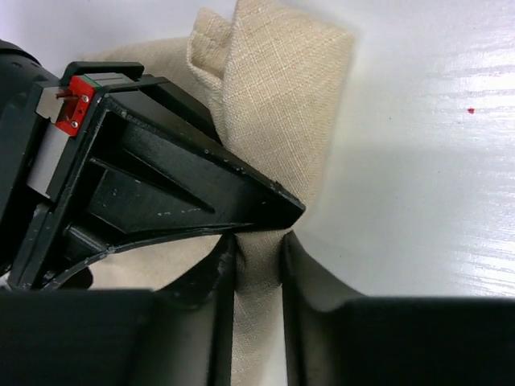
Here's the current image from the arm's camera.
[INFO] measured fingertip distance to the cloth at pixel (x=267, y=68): 0.073 metres
